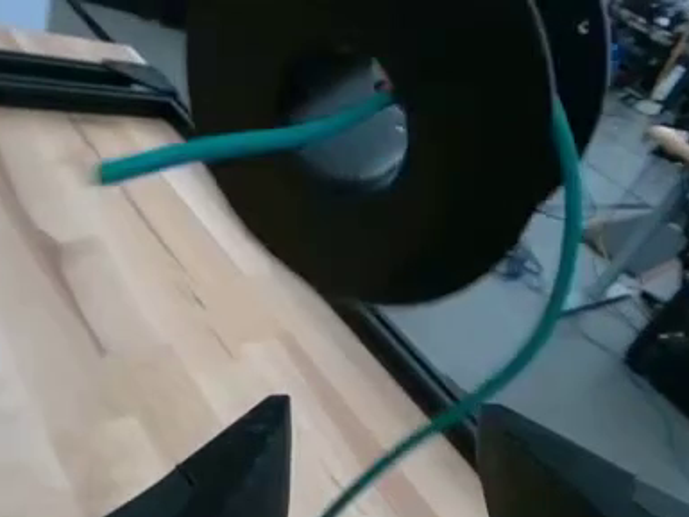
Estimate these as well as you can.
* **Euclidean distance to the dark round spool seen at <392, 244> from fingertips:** 3 cm
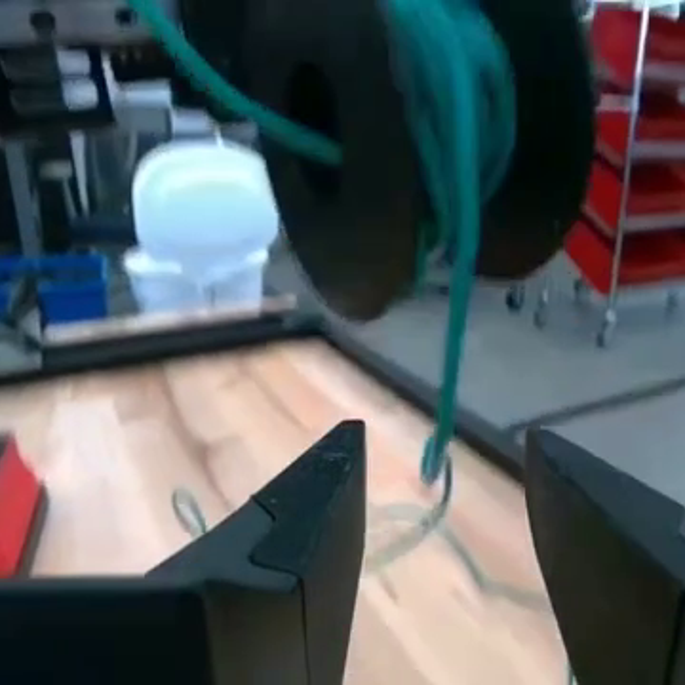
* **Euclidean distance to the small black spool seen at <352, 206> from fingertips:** 5 cm
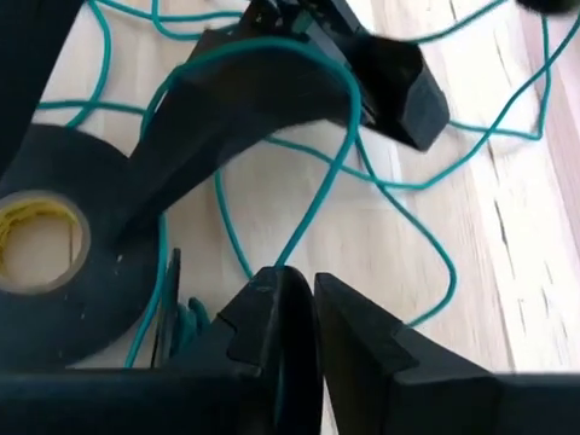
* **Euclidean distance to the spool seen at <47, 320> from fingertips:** 8 cm
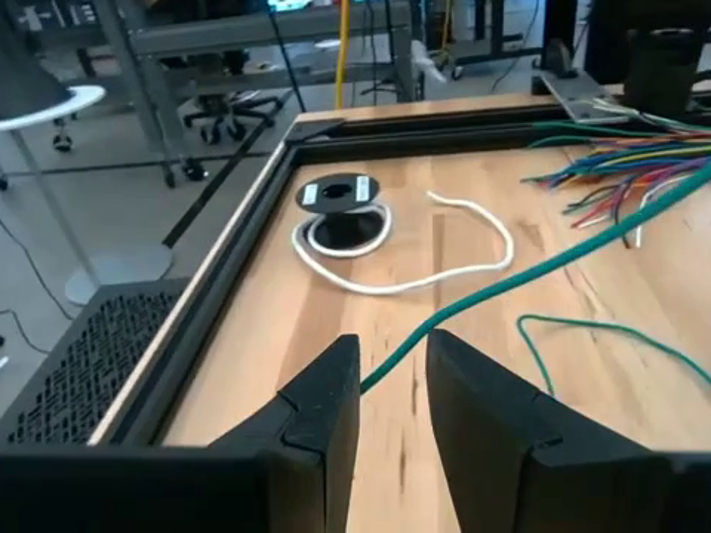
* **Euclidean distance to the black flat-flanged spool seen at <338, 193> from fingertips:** 29 cm
